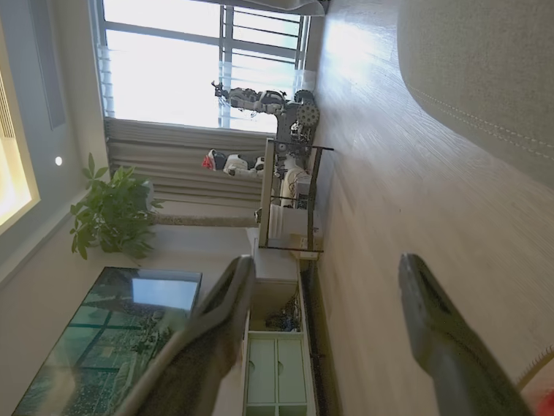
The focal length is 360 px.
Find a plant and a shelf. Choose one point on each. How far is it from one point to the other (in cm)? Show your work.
Plant: pixel (109, 214), depth ≈ 308.1 cm
Shelf: pixel (288, 186), depth ≈ 310.3 cm
Gap in the image plane ≈ 153.7 cm
Depth gap = 310.3 − 308.1 = 2.2 cm
Distance = √(gap in the image plane² + depth gap²) = √(153.7² + 2.2²) = 153.7 cm
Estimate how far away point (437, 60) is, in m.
0.383
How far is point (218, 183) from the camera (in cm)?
381.0
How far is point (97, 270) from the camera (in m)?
2.837
